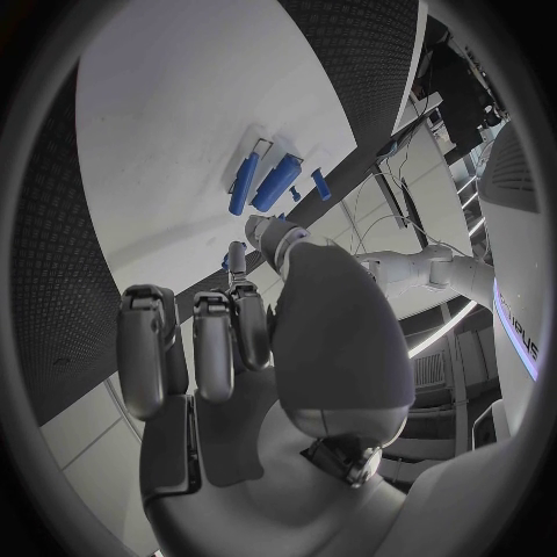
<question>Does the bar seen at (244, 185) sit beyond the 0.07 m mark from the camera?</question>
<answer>Yes</answer>
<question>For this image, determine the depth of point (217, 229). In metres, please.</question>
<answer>Roughly 0.215 m.</answer>
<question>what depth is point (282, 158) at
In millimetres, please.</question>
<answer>About 132 mm from the camera.</answer>
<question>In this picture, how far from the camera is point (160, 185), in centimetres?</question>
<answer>It's roughly 8.7 cm from the lens.</answer>
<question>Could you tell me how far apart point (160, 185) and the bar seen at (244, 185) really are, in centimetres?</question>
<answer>roughly 6.9 cm</answer>
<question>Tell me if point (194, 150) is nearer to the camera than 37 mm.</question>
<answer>No</answer>
